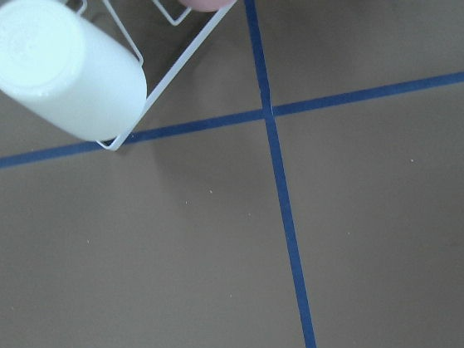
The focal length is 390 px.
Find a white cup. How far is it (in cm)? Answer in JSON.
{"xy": [69, 72], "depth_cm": 20.9}
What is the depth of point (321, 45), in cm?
36.6
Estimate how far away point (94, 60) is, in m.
0.220
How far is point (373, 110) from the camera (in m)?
0.365
